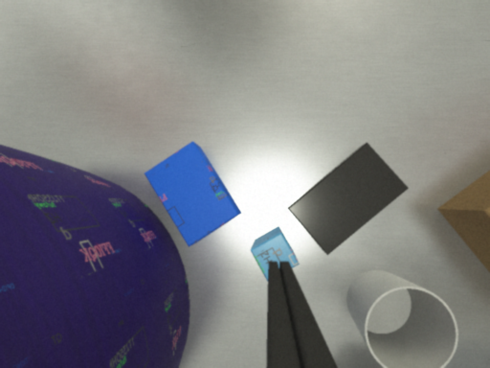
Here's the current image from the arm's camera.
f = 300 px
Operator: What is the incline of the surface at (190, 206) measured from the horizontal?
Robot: Approximately 0 degrees.
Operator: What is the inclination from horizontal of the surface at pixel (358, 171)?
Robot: Approximately 0 degrees.
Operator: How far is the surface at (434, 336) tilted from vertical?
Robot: Approximately 3 degrees.
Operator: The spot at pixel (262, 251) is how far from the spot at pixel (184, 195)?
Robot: Approximately 6.7 cm.
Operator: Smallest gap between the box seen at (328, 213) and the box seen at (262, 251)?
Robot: Approximately 1.2 cm.
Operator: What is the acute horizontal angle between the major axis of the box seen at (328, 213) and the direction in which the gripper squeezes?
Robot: Approximately 40 degrees.
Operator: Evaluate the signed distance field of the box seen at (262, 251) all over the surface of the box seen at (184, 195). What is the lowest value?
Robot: Approximately 2.0 cm.
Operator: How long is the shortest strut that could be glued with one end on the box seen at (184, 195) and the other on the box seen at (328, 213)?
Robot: Approximately 3.2 cm.
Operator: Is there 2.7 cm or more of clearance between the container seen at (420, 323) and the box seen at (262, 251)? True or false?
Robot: True.
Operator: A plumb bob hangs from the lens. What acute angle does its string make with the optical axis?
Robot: Approximately 6 degrees.
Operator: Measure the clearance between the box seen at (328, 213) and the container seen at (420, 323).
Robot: Approximately 2.7 cm.
